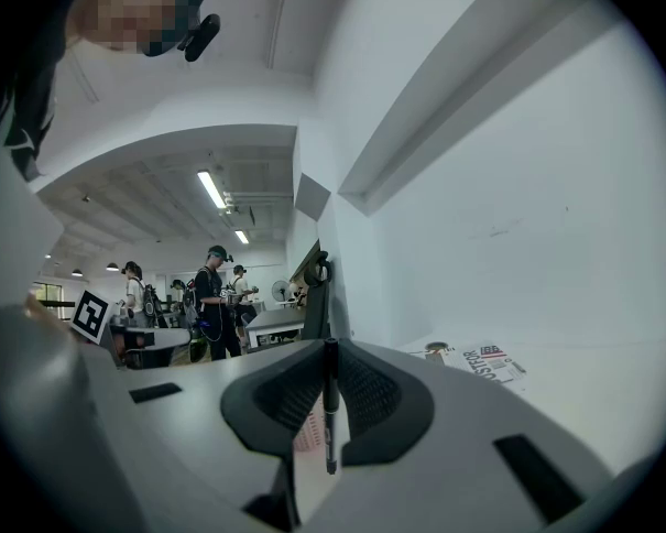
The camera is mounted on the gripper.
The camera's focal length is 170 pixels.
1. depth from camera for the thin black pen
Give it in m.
The z-distance from the camera to the thin black pen is 0.091 metres.
